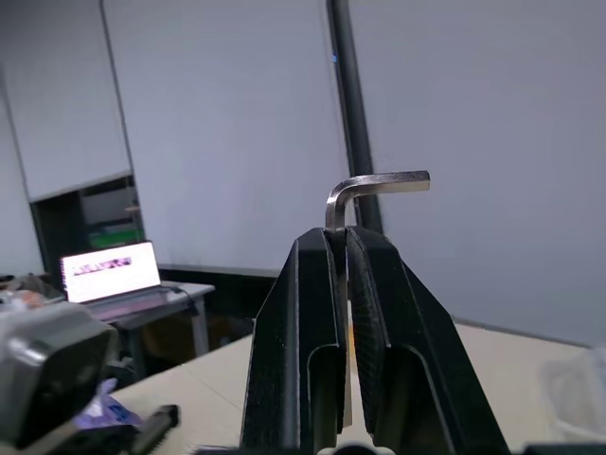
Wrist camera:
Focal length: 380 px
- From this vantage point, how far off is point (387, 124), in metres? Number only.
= 0.89
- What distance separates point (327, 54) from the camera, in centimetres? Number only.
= 100
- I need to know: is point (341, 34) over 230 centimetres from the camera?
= Nope
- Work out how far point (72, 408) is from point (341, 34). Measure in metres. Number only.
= 0.99
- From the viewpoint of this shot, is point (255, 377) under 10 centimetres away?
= Yep
